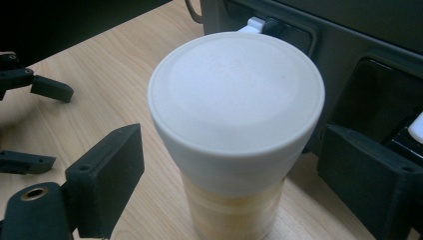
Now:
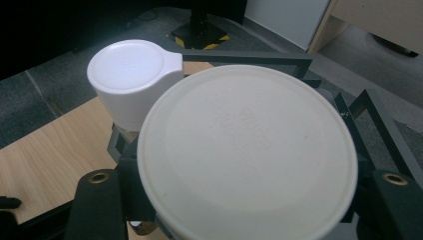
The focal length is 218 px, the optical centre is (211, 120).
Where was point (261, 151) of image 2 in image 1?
moved
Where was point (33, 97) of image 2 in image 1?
hidden
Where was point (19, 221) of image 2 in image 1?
[70, 115]
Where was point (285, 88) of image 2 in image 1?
moved
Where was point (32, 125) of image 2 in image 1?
hidden
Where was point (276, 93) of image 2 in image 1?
moved
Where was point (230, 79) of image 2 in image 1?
moved
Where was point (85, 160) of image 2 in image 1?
[142, 60]
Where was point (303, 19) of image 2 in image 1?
out of view
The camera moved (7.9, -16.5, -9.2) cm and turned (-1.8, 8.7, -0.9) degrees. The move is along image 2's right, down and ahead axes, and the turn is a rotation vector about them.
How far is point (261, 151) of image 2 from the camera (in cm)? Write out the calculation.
Match in image 1: it moved, so can't triangulate
Depth ≈ 7.1 cm
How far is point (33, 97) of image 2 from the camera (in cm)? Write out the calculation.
Match in image 1: hidden, so can't triangulate
Depth ≈ 121.6 cm
